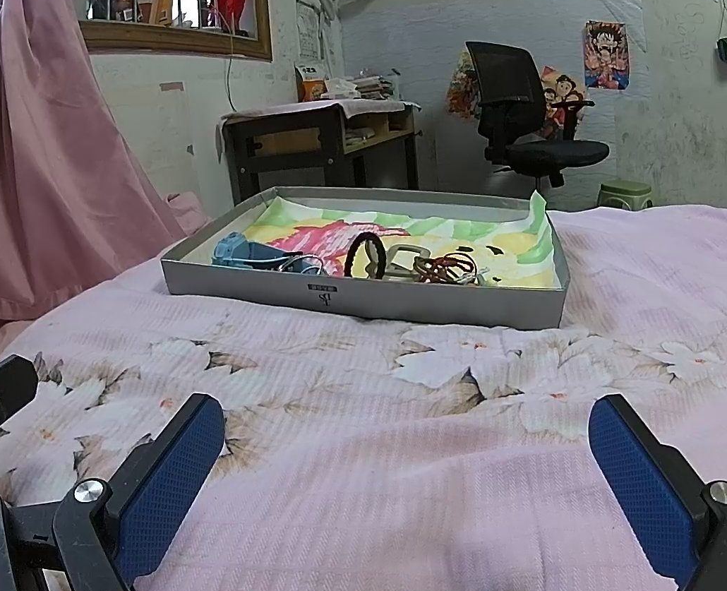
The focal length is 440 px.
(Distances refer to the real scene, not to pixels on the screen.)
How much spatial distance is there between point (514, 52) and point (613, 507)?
2.169 m

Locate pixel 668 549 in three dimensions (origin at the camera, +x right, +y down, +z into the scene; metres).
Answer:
(0.056, 0.049, 0.056)

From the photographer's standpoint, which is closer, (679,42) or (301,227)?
(301,227)

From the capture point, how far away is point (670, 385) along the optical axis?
0.203 meters

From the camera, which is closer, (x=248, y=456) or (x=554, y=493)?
(x=554, y=493)

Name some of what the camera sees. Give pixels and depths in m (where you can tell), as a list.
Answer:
- jewelry (400, 261)
- tray (365, 301): 0.324 m

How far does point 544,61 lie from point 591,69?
25.1 centimetres

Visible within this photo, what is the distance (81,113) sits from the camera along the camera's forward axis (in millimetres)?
613

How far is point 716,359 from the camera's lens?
221mm

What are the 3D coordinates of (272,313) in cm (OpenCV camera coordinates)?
(-7.0, 1.4, 32.8)

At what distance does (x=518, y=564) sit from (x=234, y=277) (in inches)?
11.67

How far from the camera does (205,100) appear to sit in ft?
3.718

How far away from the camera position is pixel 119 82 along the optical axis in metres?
0.818

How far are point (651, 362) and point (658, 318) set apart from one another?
0.245 feet

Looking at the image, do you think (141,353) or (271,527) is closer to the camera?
(271,527)

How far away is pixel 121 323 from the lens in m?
0.305

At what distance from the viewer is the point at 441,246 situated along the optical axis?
0.449 metres

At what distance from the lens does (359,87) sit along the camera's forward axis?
5.696 feet
